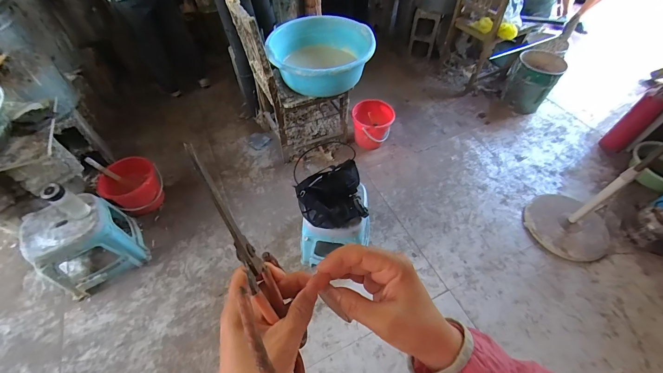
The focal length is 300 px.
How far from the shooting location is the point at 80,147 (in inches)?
65.76

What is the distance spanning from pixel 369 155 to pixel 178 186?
1196mm

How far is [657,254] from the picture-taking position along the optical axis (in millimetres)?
1586

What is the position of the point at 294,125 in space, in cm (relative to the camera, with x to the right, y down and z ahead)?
(-27.1, -43.9, 214.7)

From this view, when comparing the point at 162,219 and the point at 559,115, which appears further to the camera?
the point at 559,115

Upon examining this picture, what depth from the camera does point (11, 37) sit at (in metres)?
1.344

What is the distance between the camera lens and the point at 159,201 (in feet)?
5.562

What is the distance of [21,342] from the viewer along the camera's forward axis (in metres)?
1.275

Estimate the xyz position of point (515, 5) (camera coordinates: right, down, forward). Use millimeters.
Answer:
(1366, -1345, 2205)

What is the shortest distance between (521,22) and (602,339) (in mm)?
2113

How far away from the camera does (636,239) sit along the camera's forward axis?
1561 millimetres

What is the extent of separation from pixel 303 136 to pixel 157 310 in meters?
1.280

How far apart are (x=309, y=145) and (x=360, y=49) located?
635 millimetres

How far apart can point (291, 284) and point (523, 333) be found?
4.763ft

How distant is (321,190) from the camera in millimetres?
1244

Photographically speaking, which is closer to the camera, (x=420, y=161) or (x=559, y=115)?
(x=420, y=161)

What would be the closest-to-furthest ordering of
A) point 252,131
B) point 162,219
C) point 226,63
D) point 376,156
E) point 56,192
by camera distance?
point 56,192 < point 162,219 < point 376,156 < point 252,131 < point 226,63

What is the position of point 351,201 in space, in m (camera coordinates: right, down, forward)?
(0.082, 0.061, 1.239)

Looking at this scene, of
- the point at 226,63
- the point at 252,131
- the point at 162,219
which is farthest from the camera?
the point at 226,63

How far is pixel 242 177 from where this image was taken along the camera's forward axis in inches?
73.57

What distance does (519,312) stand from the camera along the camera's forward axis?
1.344 m

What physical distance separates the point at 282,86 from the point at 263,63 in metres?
0.305

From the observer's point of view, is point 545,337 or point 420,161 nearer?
point 545,337
